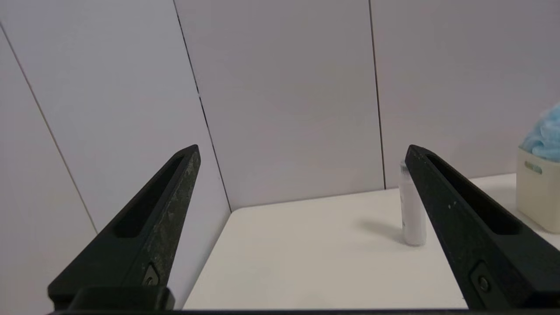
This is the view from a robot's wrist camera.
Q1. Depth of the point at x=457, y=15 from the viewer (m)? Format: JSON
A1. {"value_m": 0.545}

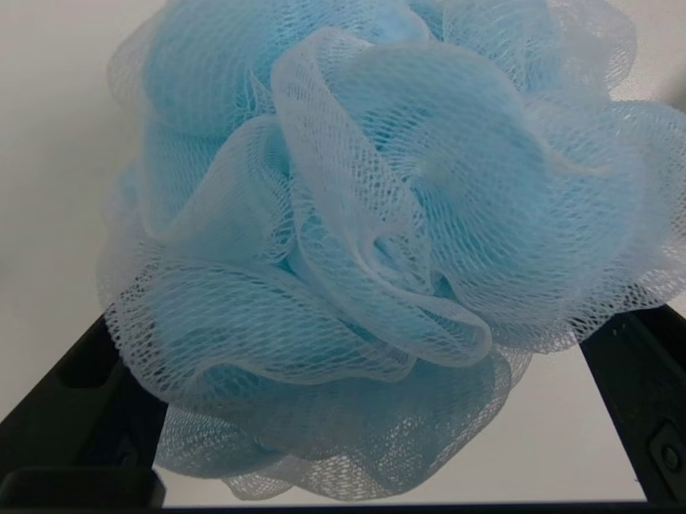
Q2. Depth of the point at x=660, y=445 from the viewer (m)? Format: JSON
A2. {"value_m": 0.079}

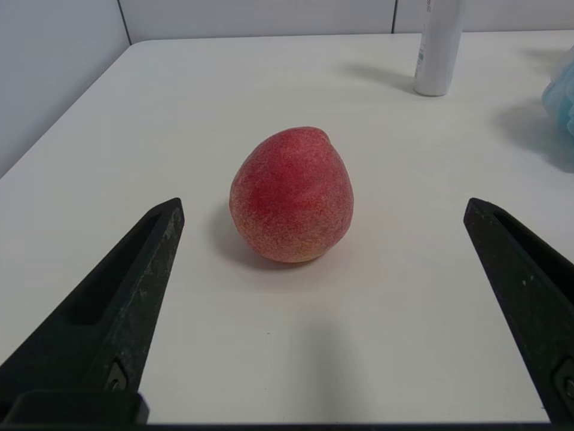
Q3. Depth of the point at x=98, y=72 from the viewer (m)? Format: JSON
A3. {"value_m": 0.506}

